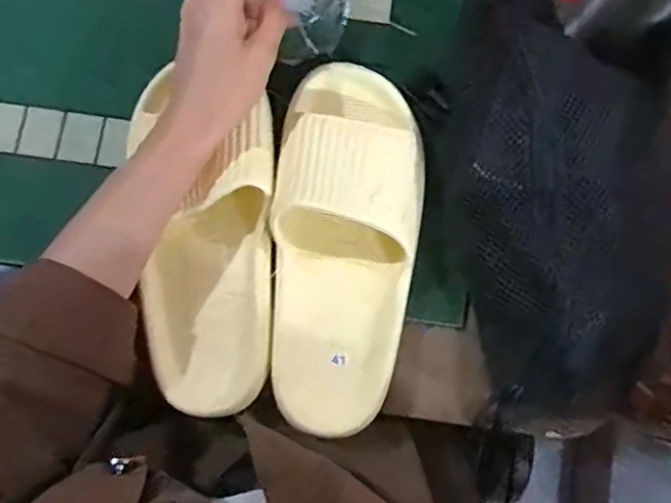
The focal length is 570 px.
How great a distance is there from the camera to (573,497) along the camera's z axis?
1.075 m

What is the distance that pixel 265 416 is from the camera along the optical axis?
0.414 meters

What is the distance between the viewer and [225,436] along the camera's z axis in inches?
16.82

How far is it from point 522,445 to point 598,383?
27.3cm

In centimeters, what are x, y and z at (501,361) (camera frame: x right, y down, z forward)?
(12.3, 8.2, 42.3)

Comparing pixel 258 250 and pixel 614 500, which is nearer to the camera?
pixel 258 250

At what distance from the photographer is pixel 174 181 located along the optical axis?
379 millimetres

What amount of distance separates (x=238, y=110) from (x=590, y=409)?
332 millimetres

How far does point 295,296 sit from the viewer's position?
1.321 ft

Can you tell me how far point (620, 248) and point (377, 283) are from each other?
17.9 cm

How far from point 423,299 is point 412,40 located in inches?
8.38

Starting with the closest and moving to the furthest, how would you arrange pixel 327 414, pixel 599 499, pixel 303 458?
pixel 303 458 → pixel 327 414 → pixel 599 499

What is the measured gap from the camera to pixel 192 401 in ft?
1.263

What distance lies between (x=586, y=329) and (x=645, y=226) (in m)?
0.085

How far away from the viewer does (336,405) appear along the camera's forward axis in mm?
401

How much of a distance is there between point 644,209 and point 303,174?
0.244 metres

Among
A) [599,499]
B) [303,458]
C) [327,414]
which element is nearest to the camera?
[303,458]

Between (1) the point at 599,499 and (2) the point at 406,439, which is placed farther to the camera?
(1) the point at 599,499

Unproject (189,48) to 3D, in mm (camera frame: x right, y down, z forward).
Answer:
(-94, -131, 369)

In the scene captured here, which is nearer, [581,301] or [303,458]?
[303,458]

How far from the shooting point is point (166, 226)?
15.17 inches

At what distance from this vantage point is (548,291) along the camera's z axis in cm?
42.1

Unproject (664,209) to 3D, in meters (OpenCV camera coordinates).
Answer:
(0.233, -0.030, 0.401)
